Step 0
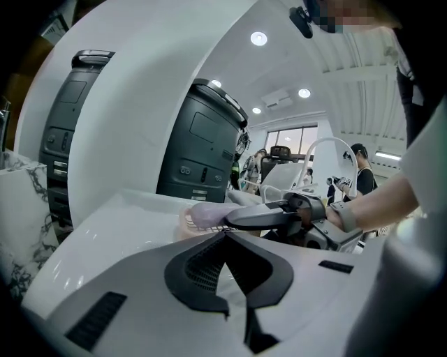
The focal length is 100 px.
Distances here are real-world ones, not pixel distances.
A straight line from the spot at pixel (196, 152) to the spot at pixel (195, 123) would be 0.15 metres long.
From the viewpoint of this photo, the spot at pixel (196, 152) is 0.53 metres away.
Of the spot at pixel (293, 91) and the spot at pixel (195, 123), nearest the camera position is the spot at pixel (195, 123).
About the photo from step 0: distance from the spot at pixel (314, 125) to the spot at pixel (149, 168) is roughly 7.47 metres
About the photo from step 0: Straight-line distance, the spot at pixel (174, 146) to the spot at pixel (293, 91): 6.11 metres.
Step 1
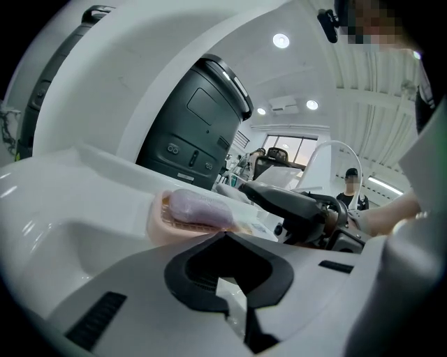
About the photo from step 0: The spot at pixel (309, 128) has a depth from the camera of 4.81 metres.
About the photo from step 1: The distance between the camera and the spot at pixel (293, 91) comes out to 3.37 metres.
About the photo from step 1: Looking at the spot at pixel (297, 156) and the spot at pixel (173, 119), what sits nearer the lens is the spot at pixel (173, 119).
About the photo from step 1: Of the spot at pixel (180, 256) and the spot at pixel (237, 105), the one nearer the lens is the spot at pixel (180, 256).
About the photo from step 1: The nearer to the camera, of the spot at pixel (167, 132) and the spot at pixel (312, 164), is the spot at pixel (312, 164).
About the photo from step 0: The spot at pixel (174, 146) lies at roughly 0.46 metres from the camera.
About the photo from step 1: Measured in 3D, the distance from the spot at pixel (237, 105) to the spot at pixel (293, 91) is 5.39 metres.
